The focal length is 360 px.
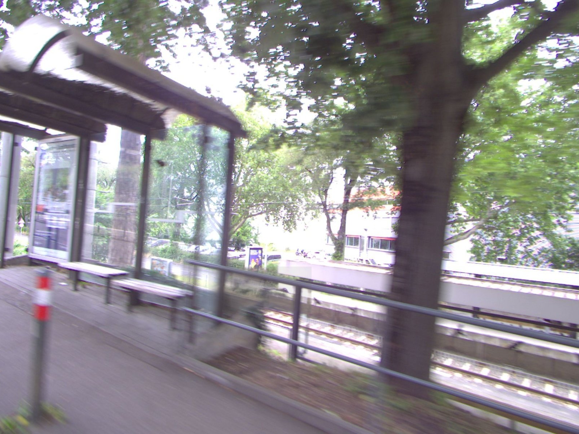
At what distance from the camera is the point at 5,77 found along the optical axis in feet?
11.3

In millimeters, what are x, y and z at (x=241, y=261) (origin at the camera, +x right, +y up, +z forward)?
(-5049, -4490, 37286)

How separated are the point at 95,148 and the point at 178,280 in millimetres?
24836

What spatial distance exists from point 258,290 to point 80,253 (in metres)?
17.4

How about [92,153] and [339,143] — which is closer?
[339,143]

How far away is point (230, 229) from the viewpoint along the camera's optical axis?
13.2 feet

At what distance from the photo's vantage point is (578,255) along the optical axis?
26583 millimetres

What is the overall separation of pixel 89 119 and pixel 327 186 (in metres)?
23.7

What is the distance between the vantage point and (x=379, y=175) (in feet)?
23.6

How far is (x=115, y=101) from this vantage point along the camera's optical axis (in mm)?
4296

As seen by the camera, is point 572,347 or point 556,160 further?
point 572,347

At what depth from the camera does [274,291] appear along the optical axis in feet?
71.3

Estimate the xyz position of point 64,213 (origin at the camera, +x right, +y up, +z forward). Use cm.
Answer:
(-366, 4, 581)

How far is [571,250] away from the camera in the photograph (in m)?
26.7

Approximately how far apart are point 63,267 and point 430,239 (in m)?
5.45

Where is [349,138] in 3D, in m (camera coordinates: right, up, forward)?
(0.46, 0.58, 2.77)

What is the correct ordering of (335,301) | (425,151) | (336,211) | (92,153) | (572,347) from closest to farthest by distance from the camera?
(425,151)
(92,153)
(572,347)
(335,301)
(336,211)

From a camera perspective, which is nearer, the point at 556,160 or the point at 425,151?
the point at 425,151

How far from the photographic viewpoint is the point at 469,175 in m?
6.25

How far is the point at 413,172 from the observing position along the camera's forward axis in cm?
327

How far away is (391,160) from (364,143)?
5240 millimetres

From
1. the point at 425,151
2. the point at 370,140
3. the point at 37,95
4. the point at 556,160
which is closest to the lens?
the point at 370,140

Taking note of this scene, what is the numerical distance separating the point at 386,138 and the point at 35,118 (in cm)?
473
